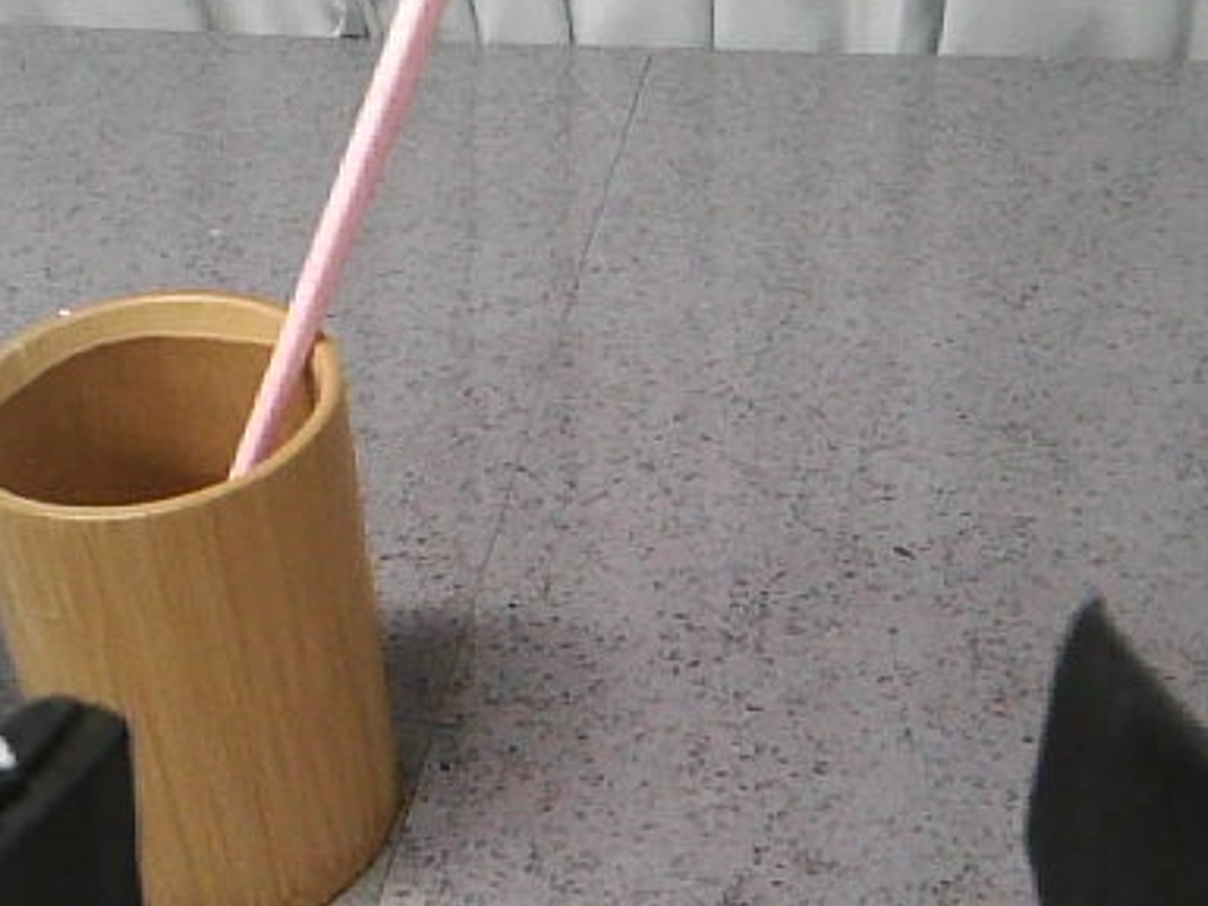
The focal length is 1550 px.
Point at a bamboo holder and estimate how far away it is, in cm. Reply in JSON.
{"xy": [187, 599], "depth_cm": 30.6}
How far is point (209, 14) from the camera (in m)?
0.816
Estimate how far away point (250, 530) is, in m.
0.305
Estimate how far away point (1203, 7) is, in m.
0.720
